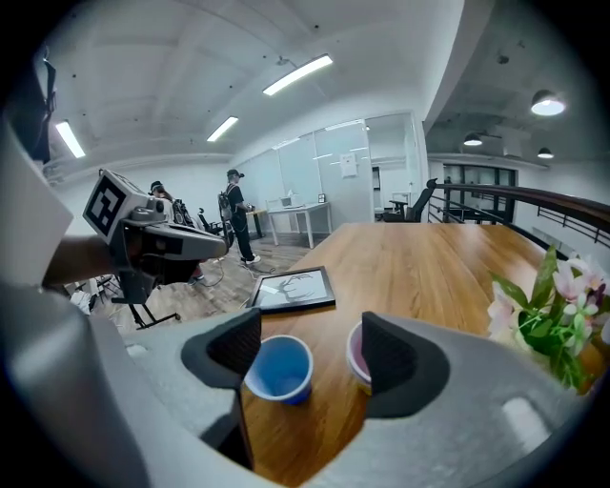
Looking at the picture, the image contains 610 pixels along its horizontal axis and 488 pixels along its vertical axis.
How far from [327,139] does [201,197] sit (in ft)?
13.53

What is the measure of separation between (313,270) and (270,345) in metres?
0.28

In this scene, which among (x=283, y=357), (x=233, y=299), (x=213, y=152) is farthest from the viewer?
(x=213, y=152)

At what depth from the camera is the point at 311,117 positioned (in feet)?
8.70

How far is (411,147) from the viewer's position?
228.2 cm

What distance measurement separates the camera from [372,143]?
3.22 meters

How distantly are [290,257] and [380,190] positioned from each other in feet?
15.23

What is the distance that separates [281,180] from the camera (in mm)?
3606

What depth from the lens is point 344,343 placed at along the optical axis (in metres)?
0.20

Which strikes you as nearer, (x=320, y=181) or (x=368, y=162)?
(x=368, y=162)

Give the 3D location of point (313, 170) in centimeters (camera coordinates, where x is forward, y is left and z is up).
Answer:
(310.2, -10.3, 161.4)

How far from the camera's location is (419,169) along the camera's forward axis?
81.89 inches

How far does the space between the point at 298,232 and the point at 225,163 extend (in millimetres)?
3747

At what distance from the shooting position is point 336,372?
15.8cm

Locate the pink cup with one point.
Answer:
[357, 361]

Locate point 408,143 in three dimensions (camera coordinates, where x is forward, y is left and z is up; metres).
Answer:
(2.408, -2.181, 2.120)

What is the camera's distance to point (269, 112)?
9.820 feet

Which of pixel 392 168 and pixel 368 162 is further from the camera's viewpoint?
pixel 392 168

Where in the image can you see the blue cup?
(278, 369)
